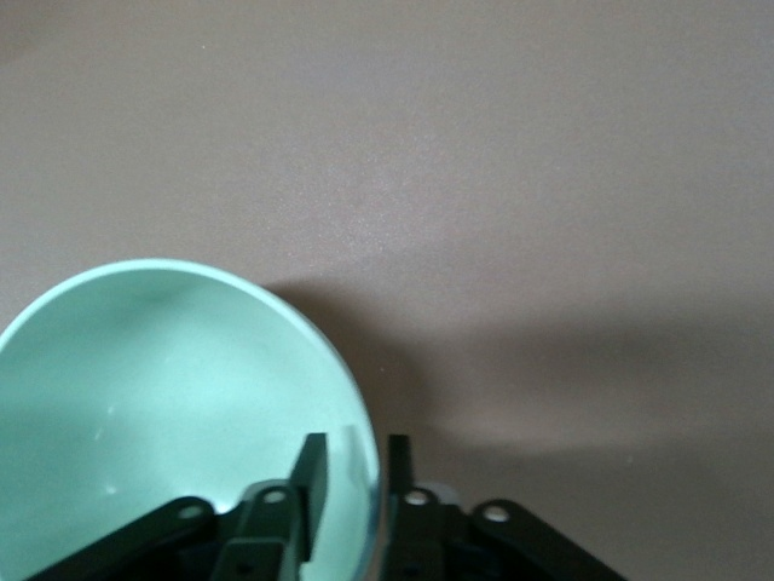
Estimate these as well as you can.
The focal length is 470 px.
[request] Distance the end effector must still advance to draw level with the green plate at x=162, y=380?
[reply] 2.6 cm
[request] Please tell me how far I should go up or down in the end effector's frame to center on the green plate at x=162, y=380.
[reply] 2.2 cm up
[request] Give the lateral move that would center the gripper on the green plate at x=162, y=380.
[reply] 8.0 cm left
